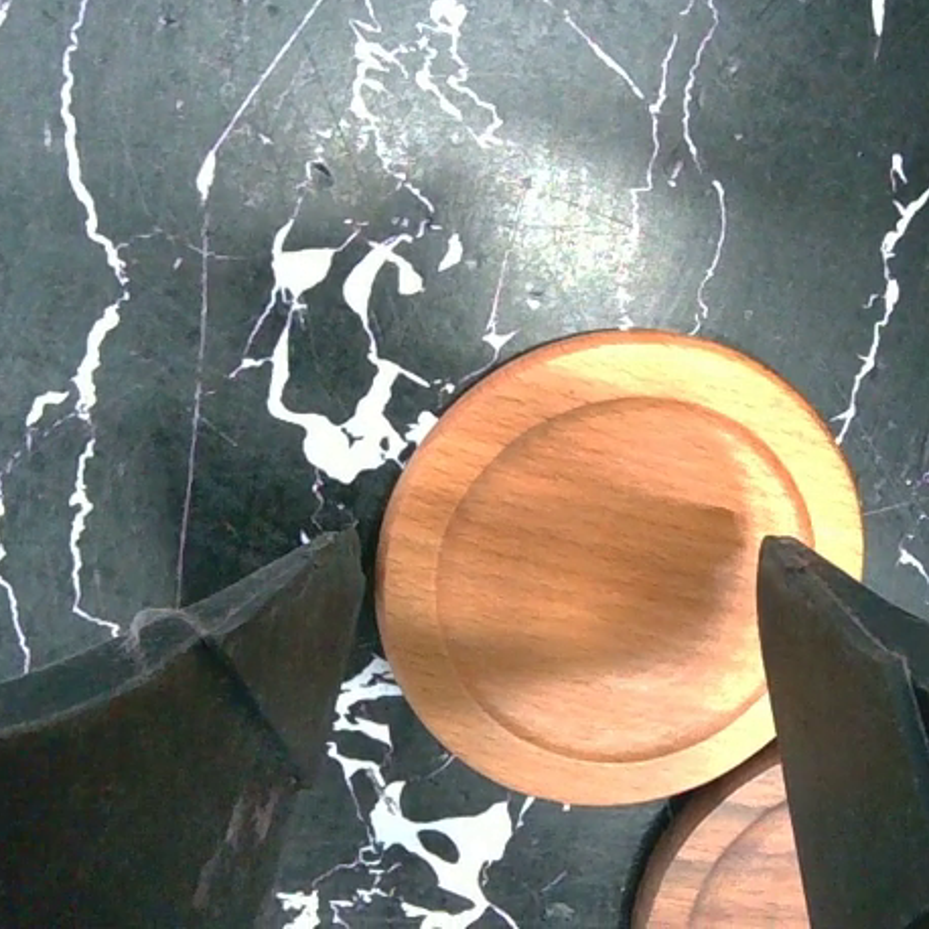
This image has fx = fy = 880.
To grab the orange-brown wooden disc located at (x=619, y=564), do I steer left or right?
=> Right
